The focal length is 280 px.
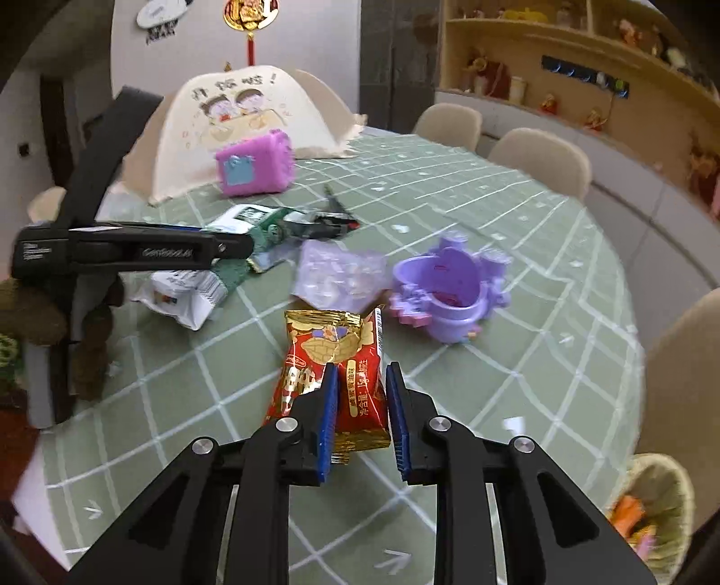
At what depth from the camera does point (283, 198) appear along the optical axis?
334mm

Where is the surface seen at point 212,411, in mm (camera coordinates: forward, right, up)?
(135, -85, -62)

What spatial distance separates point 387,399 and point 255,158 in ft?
1.062

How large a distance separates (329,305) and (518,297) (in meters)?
0.158

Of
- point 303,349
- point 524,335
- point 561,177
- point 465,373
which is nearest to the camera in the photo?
point 303,349

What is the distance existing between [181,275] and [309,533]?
7.12 inches

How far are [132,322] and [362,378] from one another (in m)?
0.205

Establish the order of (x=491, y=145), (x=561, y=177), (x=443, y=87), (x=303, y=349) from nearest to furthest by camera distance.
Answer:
(x=303, y=349)
(x=561, y=177)
(x=491, y=145)
(x=443, y=87)

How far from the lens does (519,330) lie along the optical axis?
184mm

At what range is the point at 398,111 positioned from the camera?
150.7cm

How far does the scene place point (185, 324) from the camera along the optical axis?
158 millimetres

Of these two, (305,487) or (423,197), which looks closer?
(305,487)

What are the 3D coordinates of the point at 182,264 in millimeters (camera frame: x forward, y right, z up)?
(125, -95, 20)

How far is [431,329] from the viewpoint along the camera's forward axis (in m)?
0.160

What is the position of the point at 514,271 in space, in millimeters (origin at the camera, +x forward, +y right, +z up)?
(237, 147, 30)

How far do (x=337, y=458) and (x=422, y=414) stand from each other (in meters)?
0.057

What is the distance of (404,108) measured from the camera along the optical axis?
145.6cm

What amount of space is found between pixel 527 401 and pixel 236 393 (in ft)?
0.577

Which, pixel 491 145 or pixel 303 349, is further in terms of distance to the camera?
pixel 491 145

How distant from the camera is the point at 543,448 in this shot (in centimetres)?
12.0

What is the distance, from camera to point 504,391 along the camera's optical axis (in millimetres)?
148

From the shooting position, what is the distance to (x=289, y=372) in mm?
121
